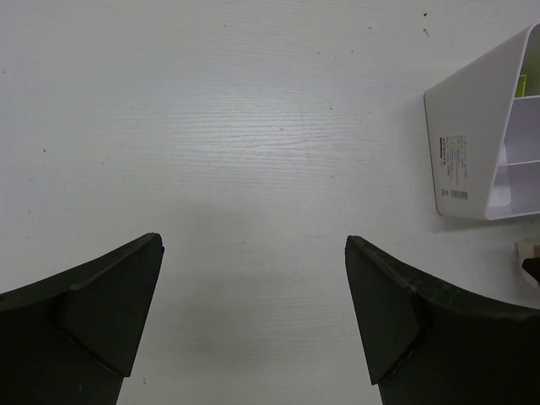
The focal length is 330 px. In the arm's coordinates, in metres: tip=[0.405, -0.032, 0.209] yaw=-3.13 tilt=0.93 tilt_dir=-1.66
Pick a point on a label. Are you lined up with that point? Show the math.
Label: pixel (452, 179)
Going straight down, the gripper lands at: (234, 229)
Offset right in the image ≈ 0.215 m
Offset up in the image ≈ 0.051 m
Image right, in the arm's axes = (cos(yaw), sin(yaw)) = (cos(-3.13), sin(-3.13)) = (-1.000, -0.012)
Image up, in the arm's axes = (-sin(yaw), cos(yaw)) = (0.012, -1.000)
Move = offset right × image right + offset up × image up = 0.215 × (-1.000, -0.012) + 0.051 × (0.012, -1.000) = (-0.214, -0.054) m
Goal = tip + move = (0.405, -0.032) + (-0.214, -0.054) = (0.191, -0.086) m
Length of the move = √((-0.214)² + (-0.054)²) = 0.221 m
Lined up (within 0.02 m)? 0.221 ≥ 0.02, so no
